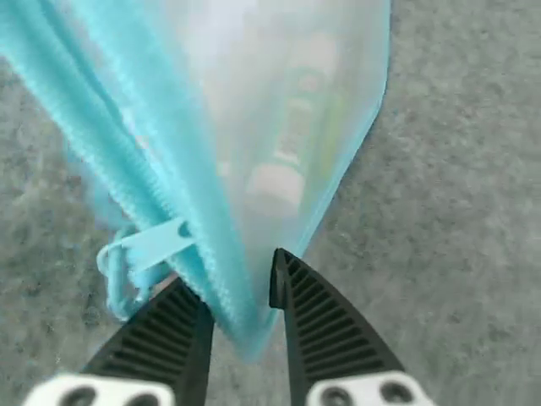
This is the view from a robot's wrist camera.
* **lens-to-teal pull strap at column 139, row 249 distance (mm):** 94
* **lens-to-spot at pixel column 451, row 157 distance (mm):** 254
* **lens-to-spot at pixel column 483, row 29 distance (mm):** 279
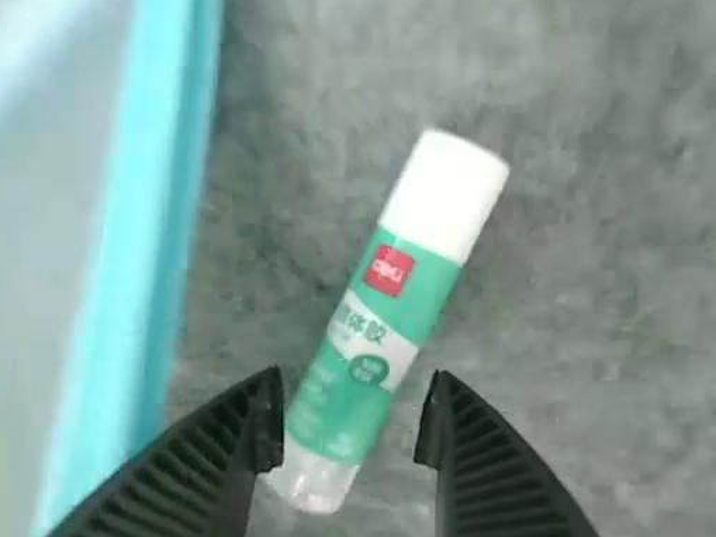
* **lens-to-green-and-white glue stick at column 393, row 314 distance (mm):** 130
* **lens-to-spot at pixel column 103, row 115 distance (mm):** 149
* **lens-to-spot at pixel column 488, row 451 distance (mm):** 105
